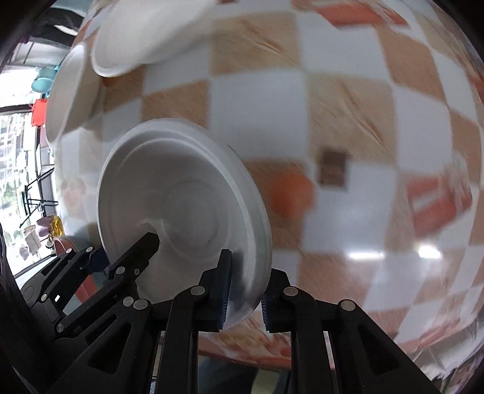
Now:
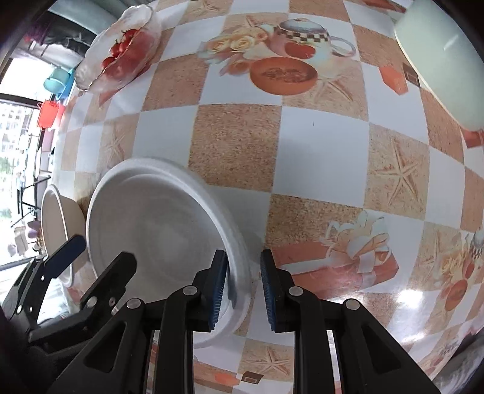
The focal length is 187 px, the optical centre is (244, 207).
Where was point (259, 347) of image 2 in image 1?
[259, 70]
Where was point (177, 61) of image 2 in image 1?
out of view
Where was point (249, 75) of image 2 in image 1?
out of view
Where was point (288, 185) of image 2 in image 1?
out of view
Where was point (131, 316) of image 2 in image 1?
on the gripper
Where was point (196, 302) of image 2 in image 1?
on the gripper
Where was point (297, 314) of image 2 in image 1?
on the gripper
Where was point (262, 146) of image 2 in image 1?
out of view
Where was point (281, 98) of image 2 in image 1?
out of view
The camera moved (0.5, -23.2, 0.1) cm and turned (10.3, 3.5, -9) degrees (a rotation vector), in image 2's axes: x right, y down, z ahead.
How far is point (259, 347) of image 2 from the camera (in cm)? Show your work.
Same point in image 1: (259, 70)
Lens distortion: too large to triangulate
Estimated depth ≈ 15.0 cm
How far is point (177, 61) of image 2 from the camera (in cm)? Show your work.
Same point in image 1: out of view, so can't triangulate
Estimated depth ≈ 14.8 cm
